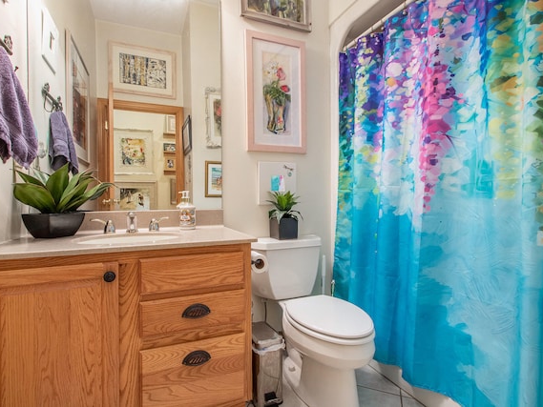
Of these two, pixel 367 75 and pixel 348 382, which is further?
pixel 367 75

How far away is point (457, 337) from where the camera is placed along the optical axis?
3.72ft

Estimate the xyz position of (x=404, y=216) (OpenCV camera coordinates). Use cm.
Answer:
(64, 6, 136)

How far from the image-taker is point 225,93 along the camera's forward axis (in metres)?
1.60

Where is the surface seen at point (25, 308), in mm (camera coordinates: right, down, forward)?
(-752, 320, 818)

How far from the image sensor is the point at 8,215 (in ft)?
3.42

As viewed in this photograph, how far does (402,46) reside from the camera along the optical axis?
138cm

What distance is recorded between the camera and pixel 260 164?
1.67m

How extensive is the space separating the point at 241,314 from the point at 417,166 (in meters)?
1.00

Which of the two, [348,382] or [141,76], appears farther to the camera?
[141,76]

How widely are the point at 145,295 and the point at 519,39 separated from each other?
1.56 m

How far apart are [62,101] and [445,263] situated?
6.27 feet

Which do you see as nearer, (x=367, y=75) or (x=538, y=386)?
(x=538, y=386)

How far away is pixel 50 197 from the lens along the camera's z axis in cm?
108

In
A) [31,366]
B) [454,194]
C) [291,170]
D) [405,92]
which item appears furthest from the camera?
[291,170]

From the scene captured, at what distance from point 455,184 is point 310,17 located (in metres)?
1.39

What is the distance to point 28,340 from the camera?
2.70 ft

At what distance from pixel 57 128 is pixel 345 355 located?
5.32ft

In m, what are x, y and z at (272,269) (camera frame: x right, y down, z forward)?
(0.00, 0.35, 1.49)

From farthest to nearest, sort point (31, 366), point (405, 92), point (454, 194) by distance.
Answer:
point (405, 92) → point (454, 194) → point (31, 366)

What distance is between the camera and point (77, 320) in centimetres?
88

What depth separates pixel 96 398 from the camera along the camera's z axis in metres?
0.91

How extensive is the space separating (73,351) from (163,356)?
28cm
